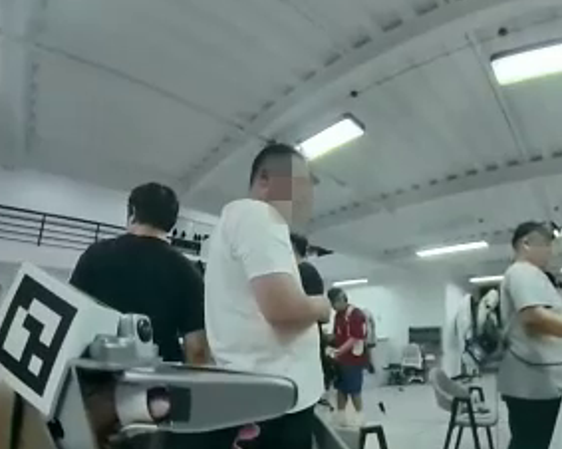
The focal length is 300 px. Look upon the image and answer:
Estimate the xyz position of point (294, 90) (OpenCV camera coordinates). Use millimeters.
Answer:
(56, -1055, 2497)

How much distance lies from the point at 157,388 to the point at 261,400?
5.6 centimetres

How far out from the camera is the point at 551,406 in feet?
2.483

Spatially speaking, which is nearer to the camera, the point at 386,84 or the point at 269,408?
the point at 269,408

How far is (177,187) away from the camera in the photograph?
4231 millimetres

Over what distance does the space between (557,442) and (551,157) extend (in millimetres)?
2887

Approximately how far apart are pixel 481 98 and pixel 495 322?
1878mm

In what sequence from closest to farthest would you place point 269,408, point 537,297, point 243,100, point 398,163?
point 269,408
point 537,297
point 243,100
point 398,163

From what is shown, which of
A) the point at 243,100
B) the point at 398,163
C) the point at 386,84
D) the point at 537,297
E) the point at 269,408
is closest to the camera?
the point at 269,408

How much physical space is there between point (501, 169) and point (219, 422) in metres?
3.523

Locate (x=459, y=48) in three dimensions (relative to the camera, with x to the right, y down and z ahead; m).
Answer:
(1.038, -1.274, 1.757)

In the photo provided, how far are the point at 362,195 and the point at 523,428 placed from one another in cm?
347.1

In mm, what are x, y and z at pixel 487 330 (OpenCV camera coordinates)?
(959, 478, 1122)

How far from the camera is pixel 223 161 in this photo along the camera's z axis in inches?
129.92

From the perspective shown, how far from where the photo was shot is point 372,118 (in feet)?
8.721

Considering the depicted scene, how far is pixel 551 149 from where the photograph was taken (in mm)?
2215

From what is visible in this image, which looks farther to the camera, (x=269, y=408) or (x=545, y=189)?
(x=545, y=189)

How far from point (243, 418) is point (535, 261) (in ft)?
5.324

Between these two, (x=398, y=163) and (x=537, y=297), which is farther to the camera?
(x=398, y=163)

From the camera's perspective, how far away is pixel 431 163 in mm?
3062

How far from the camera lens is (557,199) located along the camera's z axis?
285.8 cm

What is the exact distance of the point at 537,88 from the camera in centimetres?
173.5

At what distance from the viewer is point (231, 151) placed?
3.171 m
